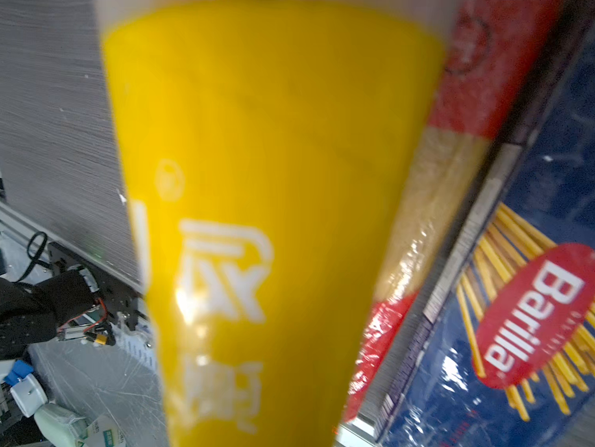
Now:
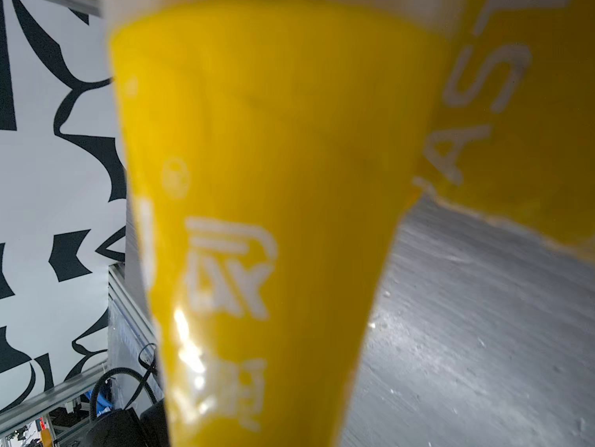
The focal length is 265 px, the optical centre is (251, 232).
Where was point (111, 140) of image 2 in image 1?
out of view
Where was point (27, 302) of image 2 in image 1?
out of view
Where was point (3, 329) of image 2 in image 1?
out of view
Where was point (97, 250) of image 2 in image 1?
out of view
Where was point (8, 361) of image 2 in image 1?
out of view
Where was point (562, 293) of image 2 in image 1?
out of view
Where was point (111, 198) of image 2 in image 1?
out of view
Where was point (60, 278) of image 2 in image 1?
out of view
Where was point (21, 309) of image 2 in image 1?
out of view
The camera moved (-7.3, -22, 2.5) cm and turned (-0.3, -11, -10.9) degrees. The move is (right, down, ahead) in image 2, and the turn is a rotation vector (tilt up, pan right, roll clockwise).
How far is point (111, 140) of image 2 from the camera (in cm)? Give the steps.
Same point in image 1: out of view, so can't triangulate
Estimated depth ≈ 45.4 cm
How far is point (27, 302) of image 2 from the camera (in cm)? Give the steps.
Same point in image 1: out of view, so can't triangulate
Estimated depth ≈ 47.5 cm
